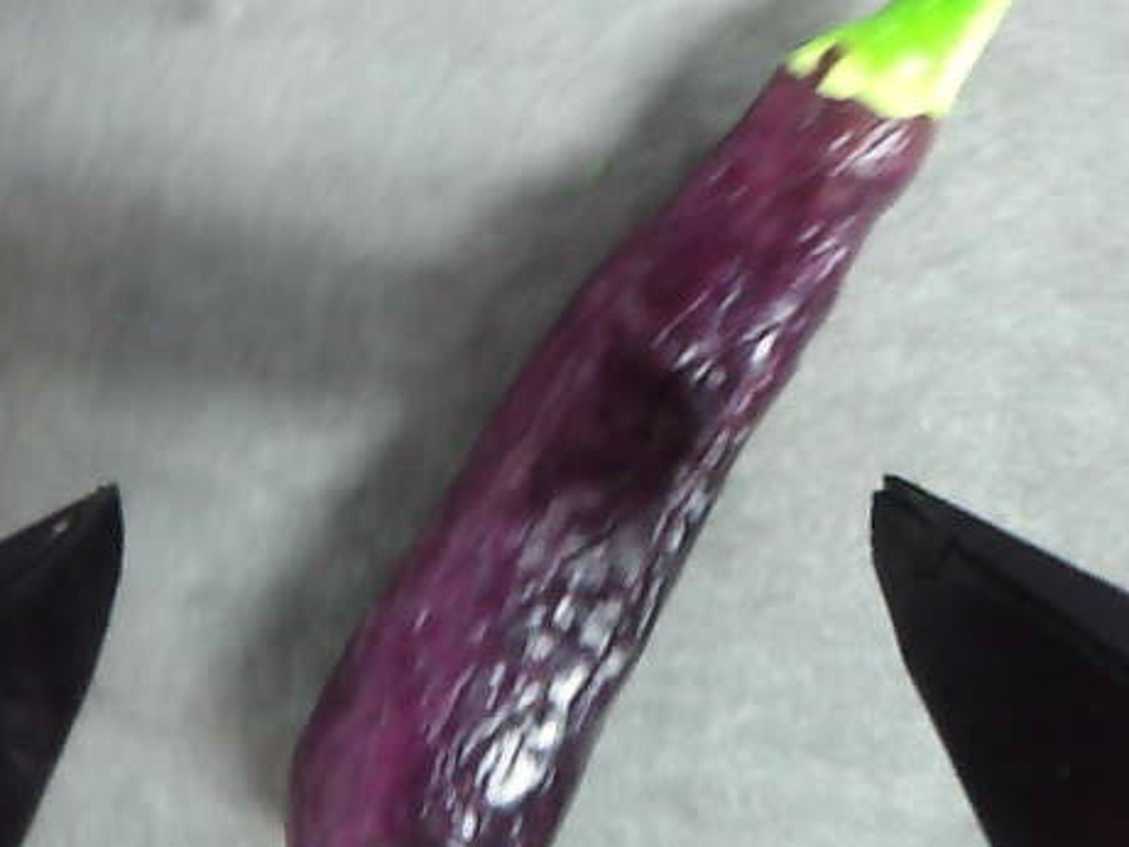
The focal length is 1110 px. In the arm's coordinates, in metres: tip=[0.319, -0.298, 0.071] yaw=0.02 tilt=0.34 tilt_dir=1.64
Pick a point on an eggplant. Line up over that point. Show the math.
Eggplant: at (618, 493)
Going straight down, the gripper lands at: (504, 473)
Offset right in the picture: about 0.017 m
Offset up in the picture: about -0.002 m
Picture right, in the arm's axes = (cos(yaw), sin(yaw)) = (cos(0.02), sin(0.02)) = (1.000, 0.020)
Picture up, in the arm's axes = (-sin(yaw), cos(yaw)) = (-0.020, 1.000)
Move = offset right * picture right + offset up * picture up = 0.017 * (1.000, 0.020) + (-0.002) * (-0.020, 1.000) = (0.017, -0.002) m
Target = tip + move = (0.319, -0.298) + (0.017, -0.002) = (0.336, -0.300) m
Distance to move = sqrt(0.017^2 + (-0.002)^2) = 0.017 m
Lined up before the move (within 0.02 m)? 0.017 < 0.02, so yes
